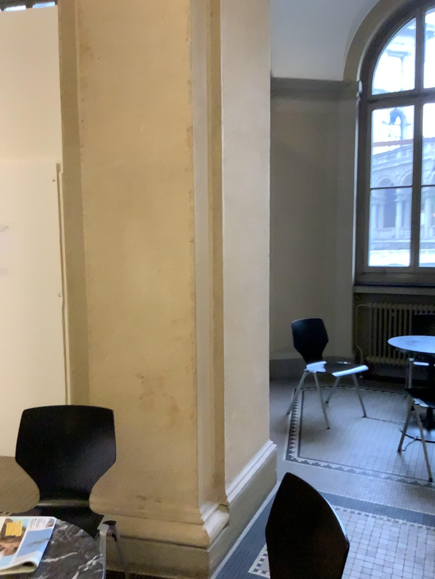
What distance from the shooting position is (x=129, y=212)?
2.23m

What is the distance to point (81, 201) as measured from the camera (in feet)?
7.50

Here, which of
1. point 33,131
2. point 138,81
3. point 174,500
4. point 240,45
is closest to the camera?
point 138,81

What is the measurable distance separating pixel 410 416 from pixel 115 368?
88.1 inches

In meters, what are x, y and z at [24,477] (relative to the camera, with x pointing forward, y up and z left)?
(3.21, -1.25, 1.28)

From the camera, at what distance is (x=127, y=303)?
2277 millimetres

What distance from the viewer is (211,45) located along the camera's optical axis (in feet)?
7.37

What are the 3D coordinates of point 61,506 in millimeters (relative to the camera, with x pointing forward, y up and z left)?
(2031, -918, 658)

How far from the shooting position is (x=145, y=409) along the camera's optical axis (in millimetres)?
2311

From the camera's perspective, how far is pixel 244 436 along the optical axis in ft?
8.98

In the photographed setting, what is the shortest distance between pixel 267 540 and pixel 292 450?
2154mm

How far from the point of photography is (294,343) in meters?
4.43

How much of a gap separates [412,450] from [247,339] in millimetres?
1699

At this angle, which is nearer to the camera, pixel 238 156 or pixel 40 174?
pixel 238 156

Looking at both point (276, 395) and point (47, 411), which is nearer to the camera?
point (47, 411)

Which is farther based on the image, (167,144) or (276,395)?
(276,395)

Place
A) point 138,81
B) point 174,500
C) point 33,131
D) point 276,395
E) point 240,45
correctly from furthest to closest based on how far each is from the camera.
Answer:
point 276,395
point 33,131
point 240,45
point 174,500
point 138,81

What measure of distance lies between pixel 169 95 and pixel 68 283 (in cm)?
104

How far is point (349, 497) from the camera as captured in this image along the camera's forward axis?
2.88 m

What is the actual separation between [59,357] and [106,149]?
5.69ft

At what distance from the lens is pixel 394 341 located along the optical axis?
370 centimetres

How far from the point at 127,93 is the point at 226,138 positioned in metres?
0.51

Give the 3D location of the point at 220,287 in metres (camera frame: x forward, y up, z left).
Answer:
(2.36, 0.00, -0.01)
